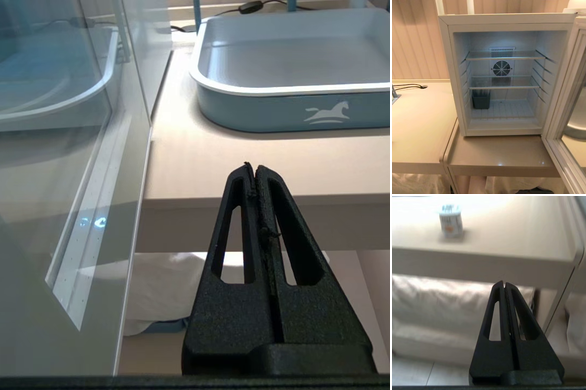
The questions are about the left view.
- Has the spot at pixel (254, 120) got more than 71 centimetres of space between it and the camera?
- No
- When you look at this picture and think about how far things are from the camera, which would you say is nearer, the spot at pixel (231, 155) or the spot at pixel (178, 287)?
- The spot at pixel (231, 155)
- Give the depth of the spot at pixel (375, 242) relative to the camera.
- About 41.6 centimetres
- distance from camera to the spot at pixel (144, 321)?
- About 75.6 centimetres
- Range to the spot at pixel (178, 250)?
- About 45.2 centimetres
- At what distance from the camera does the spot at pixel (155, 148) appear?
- About 45.3 centimetres
